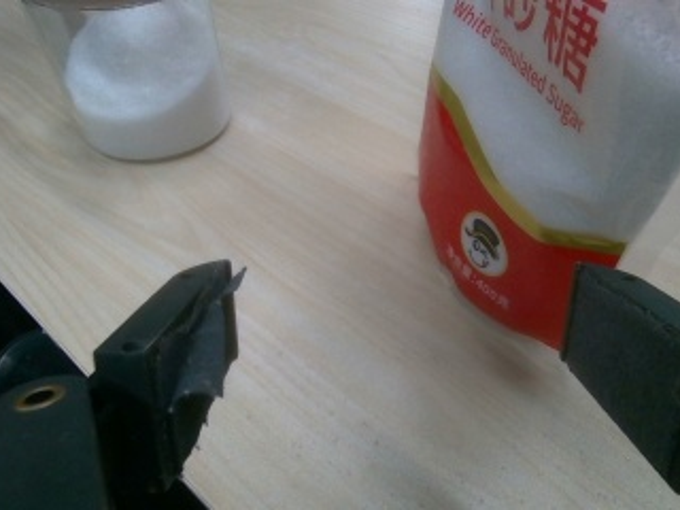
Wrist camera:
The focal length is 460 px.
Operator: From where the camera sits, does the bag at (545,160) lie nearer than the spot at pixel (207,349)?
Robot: No.
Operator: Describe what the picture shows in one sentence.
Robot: Two dark gripper fingers reach over a light wood surface holding a red and white bag of white granulated sugar and a clear jar of white granules.
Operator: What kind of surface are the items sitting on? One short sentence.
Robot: They are on a light wood-grain tabletop.
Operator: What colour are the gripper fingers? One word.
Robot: Black
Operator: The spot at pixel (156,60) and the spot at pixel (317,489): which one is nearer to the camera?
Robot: spot at pixel (317,489)
